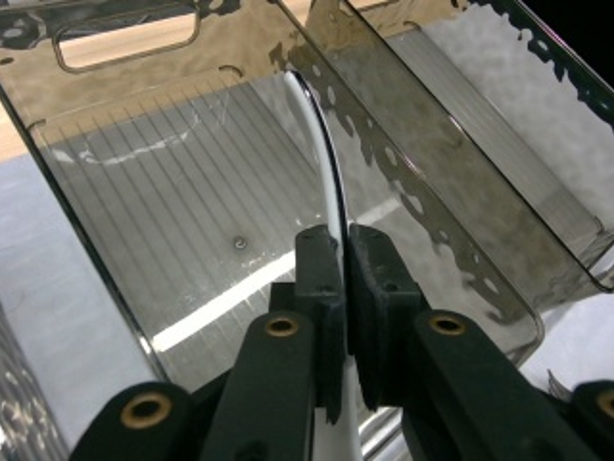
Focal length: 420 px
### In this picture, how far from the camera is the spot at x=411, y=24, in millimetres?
That's 388 millimetres.

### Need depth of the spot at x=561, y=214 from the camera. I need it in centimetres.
Roughly 33.9 centimetres from the viewpoint.

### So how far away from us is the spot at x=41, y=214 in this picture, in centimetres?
I'd say 22.8 centimetres.

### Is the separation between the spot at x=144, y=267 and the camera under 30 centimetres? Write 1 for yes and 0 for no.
1

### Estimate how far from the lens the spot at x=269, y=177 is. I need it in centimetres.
It's 27.8 centimetres away.

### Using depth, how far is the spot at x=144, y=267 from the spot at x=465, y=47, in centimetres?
Best guess: 32.9 centimetres.

